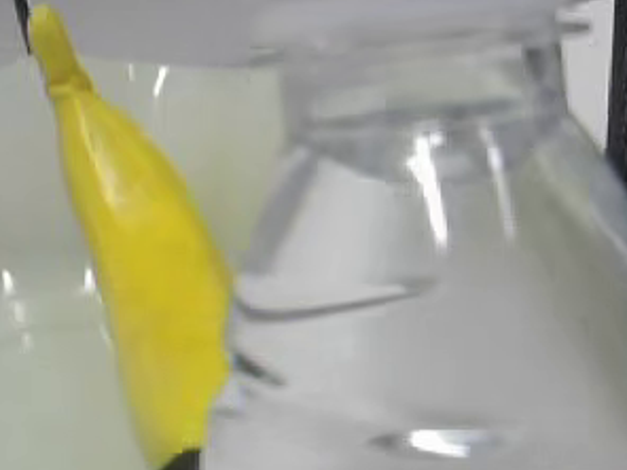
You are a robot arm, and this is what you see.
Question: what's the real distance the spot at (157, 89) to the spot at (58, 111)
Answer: 3.0 cm

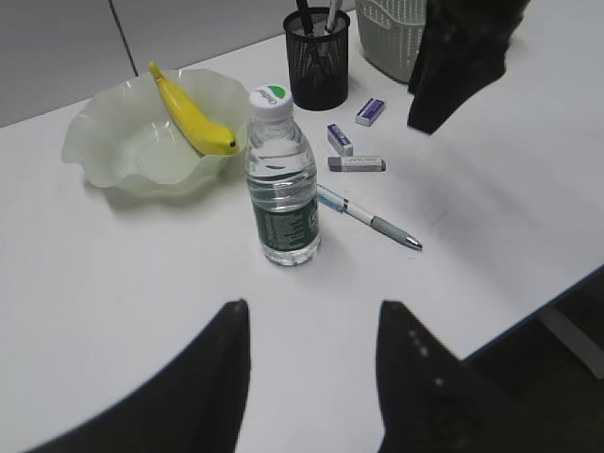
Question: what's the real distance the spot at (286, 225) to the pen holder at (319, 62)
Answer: 25.5 cm

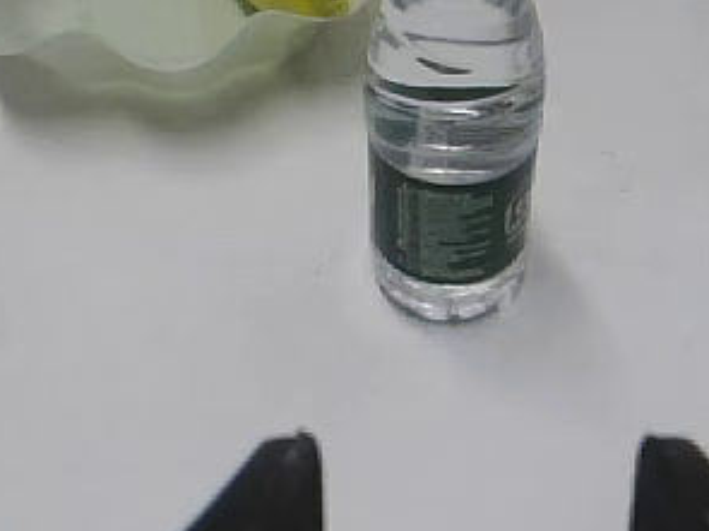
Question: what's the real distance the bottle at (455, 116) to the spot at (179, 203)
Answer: 16.1 cm

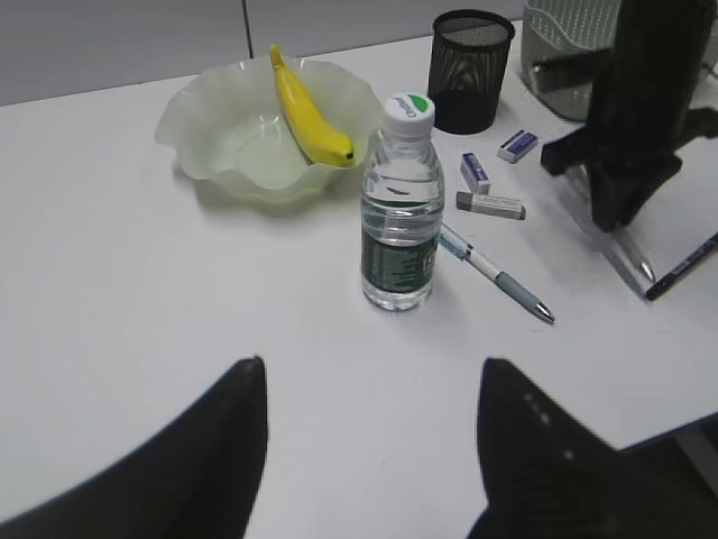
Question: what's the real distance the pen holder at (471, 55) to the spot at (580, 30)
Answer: 23.2 cm

